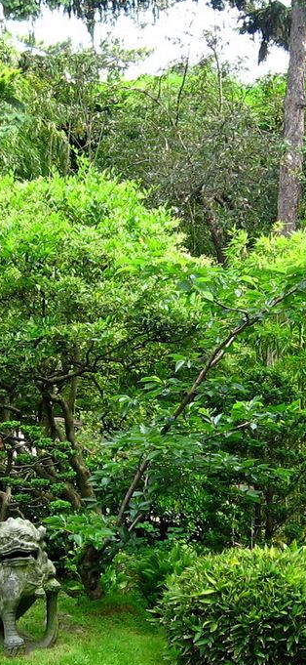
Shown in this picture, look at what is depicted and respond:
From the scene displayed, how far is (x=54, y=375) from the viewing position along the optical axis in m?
9.20

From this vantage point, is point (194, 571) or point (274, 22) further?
point (274, 22)

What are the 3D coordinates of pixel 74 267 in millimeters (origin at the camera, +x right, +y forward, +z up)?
(-648, 8855, 538)

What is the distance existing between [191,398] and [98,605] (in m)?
1.86

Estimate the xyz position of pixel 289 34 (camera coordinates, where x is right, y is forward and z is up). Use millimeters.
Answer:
(2295, 18139, 4981)

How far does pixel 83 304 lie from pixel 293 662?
10.9 ft

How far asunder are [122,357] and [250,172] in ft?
26.6

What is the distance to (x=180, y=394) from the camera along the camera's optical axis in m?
8.95

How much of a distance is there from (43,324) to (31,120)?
7.62 m

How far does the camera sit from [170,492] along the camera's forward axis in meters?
8.28

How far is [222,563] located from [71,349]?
2.56 meters

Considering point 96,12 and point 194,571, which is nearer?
point 194,571

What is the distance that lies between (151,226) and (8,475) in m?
2.47

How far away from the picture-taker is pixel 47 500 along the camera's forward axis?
9.00 m

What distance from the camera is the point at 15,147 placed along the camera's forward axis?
54.1 feet

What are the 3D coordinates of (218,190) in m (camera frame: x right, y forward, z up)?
(1.00, 16.44, 2.16)

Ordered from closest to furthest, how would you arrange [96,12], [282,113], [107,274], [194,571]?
[194,571] → [107,274] → [96,12] → [282,113]

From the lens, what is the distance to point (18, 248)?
28.0 feet

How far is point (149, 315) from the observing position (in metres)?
8.93

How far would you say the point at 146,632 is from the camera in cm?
797

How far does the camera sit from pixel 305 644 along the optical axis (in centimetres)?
672

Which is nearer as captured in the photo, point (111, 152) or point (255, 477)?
point (255, 477)

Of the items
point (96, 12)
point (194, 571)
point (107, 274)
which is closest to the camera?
point (194, 571)
